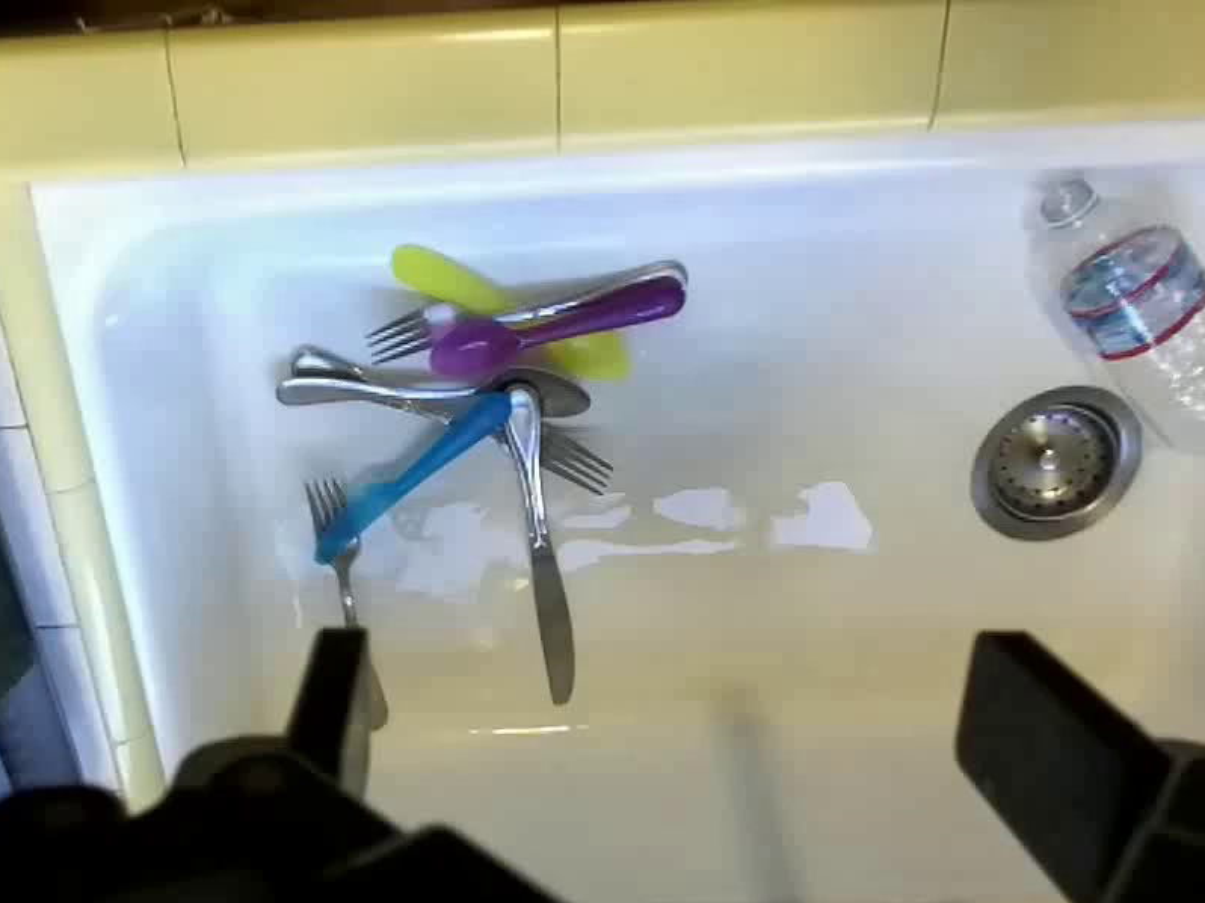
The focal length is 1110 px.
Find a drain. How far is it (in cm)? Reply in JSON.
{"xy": [1053, 459], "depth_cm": 71.9}
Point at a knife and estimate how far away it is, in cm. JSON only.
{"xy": [550, 604], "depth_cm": 76.8}
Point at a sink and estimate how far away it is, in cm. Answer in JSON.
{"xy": [807, 619], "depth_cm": 77.7}
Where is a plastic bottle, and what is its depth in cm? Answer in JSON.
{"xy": [1154, 319], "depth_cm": 64.0}
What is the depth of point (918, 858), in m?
0.743
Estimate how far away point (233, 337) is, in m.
0.677
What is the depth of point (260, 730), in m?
0.805
